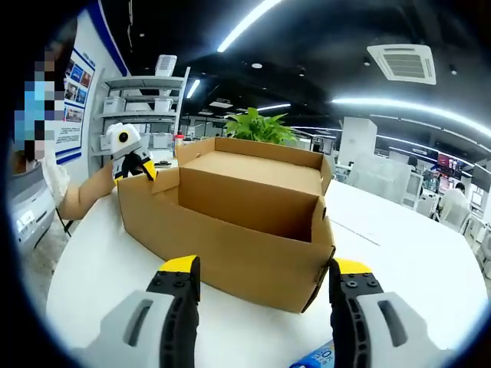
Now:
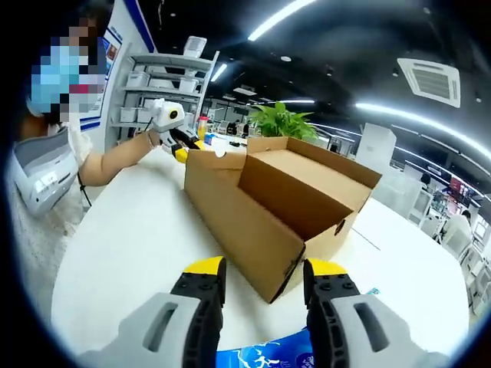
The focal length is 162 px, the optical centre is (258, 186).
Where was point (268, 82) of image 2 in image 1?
[243, 92]
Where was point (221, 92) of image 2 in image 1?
[197, 108]
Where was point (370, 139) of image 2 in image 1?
[351, 133]
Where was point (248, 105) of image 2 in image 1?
[225, 118]
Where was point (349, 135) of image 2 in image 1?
[330, 132]
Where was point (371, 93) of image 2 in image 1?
[346, 87]
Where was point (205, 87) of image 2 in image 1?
[180, 105]
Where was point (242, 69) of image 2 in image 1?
[215, 82]
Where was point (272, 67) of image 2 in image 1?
[245, 76]
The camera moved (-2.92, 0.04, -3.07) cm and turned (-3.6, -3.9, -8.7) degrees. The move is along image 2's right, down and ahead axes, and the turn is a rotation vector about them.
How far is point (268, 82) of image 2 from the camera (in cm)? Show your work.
In image 1: (243, 92)
Lens distortion: too large to triangulate
Depth ≈ 408.9 cm
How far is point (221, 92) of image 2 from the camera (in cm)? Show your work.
In image 1: (197, 108)
Lens distortion: too large to triangulate
Depth ≈ 475.8 cm
